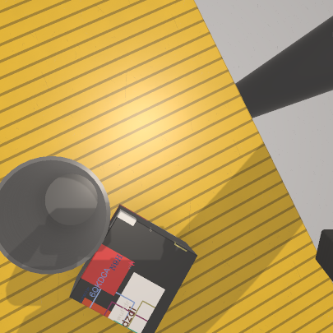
The cup located at 49,215 appears at a camera distance of 31.3 cm.
The z-distance from the camera to the box located at 134,273 is 28.0 cm.
The camera sees the surface at 130,91 at a depth of 33.0 cm.
The surface at 181,315 is at a depth of 34.1 cm.
